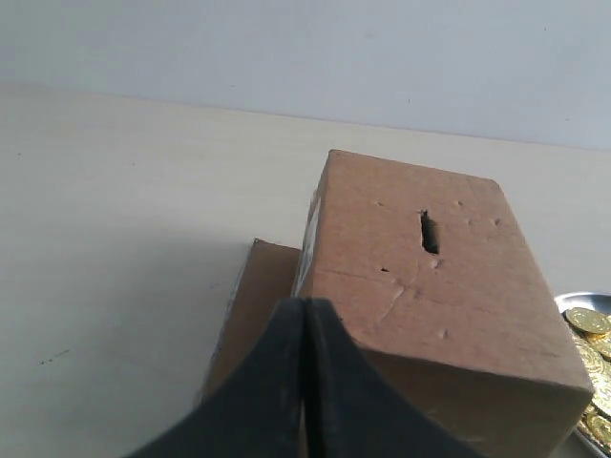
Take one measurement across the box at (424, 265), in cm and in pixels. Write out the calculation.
Physical size ≈ 20.3 cm
Opposite edges: (324, 171), (580, 413)
Apparent size = √((580 − 324)² + (413 − 171)²) = 352 px
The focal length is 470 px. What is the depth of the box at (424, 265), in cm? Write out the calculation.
Distance = focal length × physical size ÷ apparent size = 470 × 20.3 ÷ 352 = 27.1 cm
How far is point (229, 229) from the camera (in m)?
0.442
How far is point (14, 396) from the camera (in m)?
0.280
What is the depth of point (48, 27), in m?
0.600
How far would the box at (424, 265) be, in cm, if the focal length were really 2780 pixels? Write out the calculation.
Distance = focal length × physical size ÷ apparent size = 2780 × 20.3 ÷ 352 = 160.3 cm
